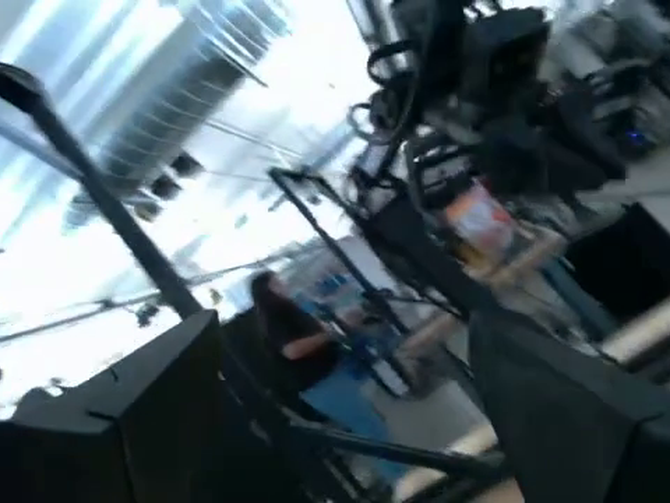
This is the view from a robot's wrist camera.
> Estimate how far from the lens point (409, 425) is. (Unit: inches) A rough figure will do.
113 inches
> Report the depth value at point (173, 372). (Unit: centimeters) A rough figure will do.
7 centimeters
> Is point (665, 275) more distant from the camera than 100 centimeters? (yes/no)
yes
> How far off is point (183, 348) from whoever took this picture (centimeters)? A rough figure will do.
8 centimeters
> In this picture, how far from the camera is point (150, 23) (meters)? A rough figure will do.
2.11 meters
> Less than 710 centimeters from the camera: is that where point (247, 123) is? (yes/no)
yes
